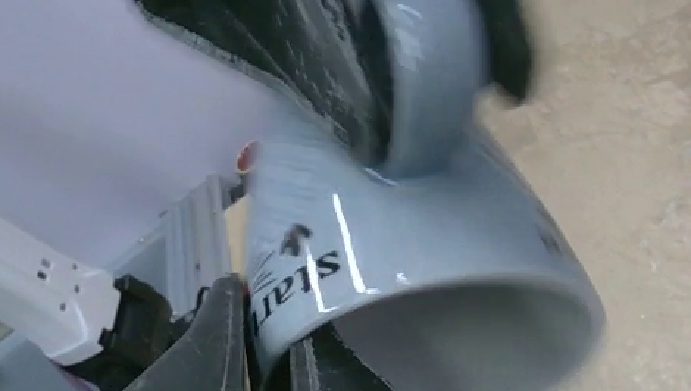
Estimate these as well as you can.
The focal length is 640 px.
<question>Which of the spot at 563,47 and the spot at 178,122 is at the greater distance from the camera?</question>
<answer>The spot at 178,122</answer>
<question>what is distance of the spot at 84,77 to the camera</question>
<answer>667 mm</answer>
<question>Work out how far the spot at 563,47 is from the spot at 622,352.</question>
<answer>276 mm</answer>
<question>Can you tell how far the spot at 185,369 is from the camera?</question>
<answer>89 mm</answer>
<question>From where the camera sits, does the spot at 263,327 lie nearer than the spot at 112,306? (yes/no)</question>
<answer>Yes</answer>
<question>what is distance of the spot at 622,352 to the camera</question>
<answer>393 mm</answer>
